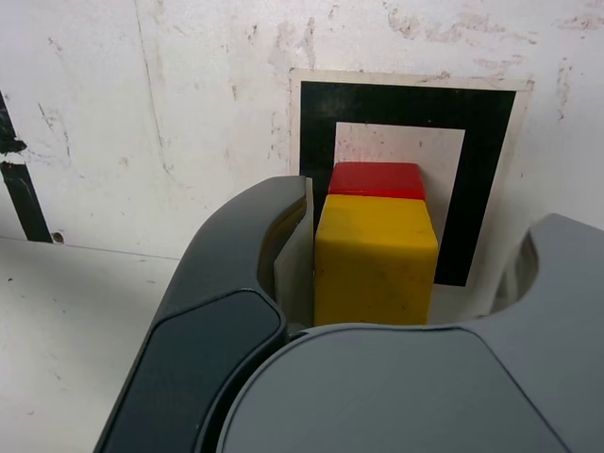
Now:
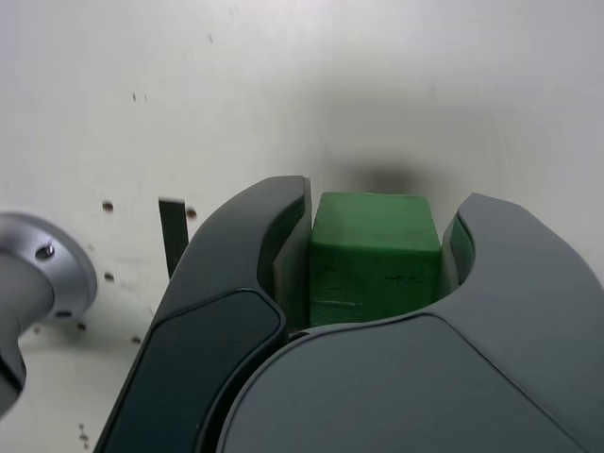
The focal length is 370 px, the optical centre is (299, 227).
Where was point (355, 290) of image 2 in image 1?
moved
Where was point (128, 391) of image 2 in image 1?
on the gripper
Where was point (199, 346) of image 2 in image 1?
on the gripper
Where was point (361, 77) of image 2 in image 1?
out of view
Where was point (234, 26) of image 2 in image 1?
out of view
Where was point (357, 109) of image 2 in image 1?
out of view
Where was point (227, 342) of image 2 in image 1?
on the gripper
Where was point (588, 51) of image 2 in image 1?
out of view
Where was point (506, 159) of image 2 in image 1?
out of view
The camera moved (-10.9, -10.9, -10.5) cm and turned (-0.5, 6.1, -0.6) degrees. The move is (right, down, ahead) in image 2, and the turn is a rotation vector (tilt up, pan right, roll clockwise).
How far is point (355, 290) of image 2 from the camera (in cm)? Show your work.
In image 1: it moved, so can't triangulate
Depth ≈ 11.3 cm
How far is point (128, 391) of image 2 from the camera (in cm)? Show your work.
In image 1: it moves with the camera, so can't triangulate
Depth ≈ 6.0 cm
